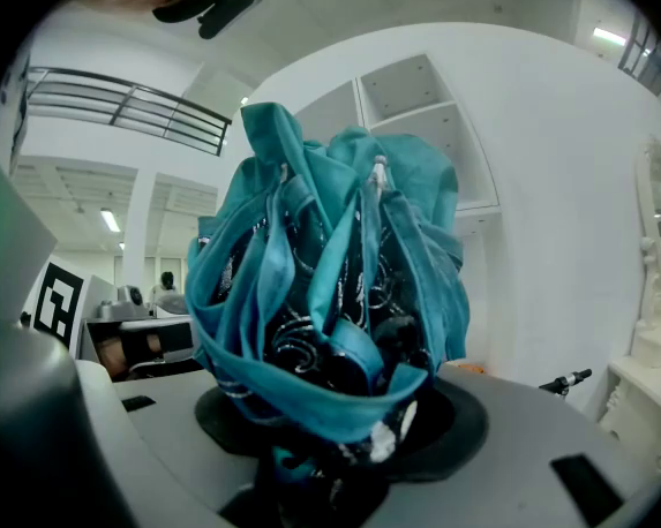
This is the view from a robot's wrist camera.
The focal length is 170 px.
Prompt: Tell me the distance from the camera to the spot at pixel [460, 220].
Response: around 35.0 centimetres

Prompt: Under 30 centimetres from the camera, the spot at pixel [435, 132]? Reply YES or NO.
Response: NO

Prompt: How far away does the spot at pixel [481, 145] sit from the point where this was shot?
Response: around 28.6 centimetres

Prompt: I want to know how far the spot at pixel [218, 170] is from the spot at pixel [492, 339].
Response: around 313.9 centimetres

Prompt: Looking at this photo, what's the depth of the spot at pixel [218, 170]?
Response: around 211.6 centimetres

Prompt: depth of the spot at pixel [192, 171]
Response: around 181.3 centimetres

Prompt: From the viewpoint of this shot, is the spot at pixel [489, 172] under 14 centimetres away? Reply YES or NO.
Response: NO

